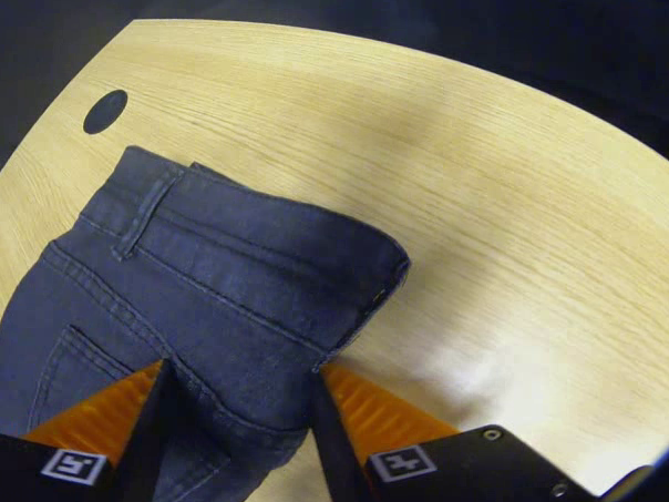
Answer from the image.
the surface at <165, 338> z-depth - 6 inches
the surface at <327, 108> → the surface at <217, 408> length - 8 inches
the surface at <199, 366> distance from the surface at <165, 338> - 1 inch
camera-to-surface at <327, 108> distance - 8 inches
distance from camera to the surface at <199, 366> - 6 inches
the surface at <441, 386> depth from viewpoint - 6 inches
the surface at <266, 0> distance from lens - 15 inches
